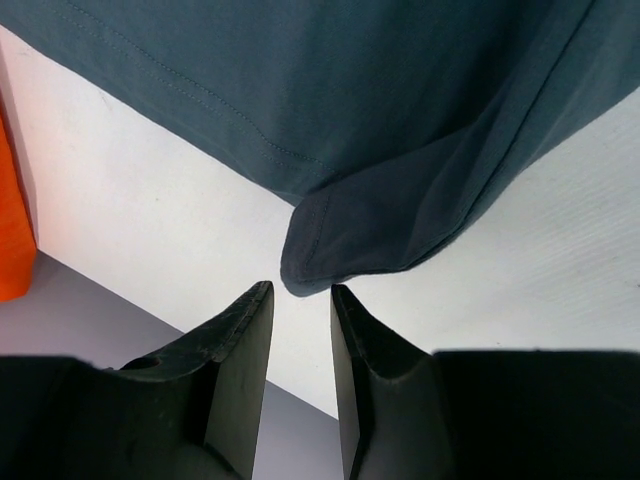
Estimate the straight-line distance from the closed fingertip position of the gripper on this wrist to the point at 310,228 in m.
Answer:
0.030

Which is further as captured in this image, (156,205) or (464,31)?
(156,205)

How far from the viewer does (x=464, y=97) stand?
0.428ft

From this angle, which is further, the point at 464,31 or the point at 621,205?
the point at 621,205

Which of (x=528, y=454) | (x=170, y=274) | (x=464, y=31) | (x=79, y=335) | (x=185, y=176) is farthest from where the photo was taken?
(x=79, y=335)

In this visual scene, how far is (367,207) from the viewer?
0.152 m

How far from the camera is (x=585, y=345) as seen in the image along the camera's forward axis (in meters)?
0.198

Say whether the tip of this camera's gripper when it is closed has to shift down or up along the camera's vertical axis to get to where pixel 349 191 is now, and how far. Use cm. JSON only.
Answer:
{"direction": "up", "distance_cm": 3.9}

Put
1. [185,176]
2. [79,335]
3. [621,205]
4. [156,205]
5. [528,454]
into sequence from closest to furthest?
1. [528,454]
2. [621,205]
3. [185,176]
4. [156,205]
5. [79,335]

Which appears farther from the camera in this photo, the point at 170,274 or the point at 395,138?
the point at 170,274

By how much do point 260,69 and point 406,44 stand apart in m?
0.053

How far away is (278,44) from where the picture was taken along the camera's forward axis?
13.5 centimetres

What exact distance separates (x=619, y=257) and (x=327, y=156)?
12.6cm

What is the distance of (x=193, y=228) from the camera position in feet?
0.745

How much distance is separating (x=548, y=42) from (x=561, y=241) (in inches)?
3.42

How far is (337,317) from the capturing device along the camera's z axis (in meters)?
0.106

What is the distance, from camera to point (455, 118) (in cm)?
13.7

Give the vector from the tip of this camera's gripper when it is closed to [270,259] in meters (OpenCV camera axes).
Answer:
(-0.021, -0.009, 0.077)

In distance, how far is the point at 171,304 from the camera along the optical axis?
302mm

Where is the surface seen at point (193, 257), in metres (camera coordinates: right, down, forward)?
(-0.078, 0.007, 0.248)

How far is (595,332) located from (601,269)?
4.5 centimetres

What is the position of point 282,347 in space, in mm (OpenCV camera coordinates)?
(-26, 77, 297)

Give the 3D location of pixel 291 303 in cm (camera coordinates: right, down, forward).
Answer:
(-1.6, 3.7, 25.1)

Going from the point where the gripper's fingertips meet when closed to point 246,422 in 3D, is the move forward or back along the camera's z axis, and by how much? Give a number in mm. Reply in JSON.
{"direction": "back", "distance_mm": 54}

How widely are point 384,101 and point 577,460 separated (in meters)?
0.130

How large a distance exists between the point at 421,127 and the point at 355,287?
0.340 ft

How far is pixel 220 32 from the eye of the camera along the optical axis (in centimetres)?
13.9
